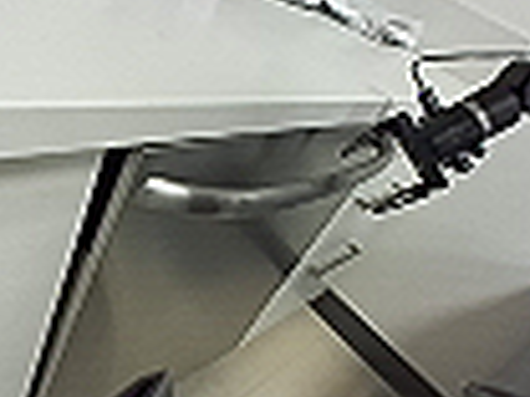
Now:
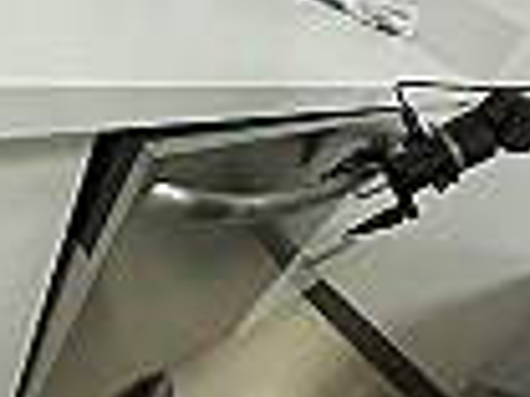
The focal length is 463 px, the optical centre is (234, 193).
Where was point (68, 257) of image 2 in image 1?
[78, 266]
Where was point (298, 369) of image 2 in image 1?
[304, 378]
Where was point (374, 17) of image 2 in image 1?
[379, 31]
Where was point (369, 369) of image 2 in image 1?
[374, 378]
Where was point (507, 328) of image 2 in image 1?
[513, 338]
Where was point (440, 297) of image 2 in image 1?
[446, 307]
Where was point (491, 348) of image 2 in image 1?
[498, 359]
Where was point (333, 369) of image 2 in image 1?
[338, 377]
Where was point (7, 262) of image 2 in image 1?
[20, 271]
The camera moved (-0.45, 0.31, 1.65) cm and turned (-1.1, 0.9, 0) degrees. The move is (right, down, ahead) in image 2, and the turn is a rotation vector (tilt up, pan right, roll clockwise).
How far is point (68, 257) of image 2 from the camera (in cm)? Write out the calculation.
In image 1: (78, 266)
Lens distortion: small
With the camera's turn undone = (78, 266) rotated by (1.1, -0.9, 0) degrees = (70, 257)
Disparity in x = 70 - 68 = 2 px, too small to triangulate
Estimated depth ≈ 46.9 cm
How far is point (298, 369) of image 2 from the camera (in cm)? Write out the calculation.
In image 1: (304, 378)
Lens distortion: small
With the camera's turn undone = (304, 378) rotated by (1.1, -0.9, 0) degrees = (296, 367)
Disparity in x = 296 - 298 = -2 px, too small to triangulate
Estimated depth ≈ 133.8 cm
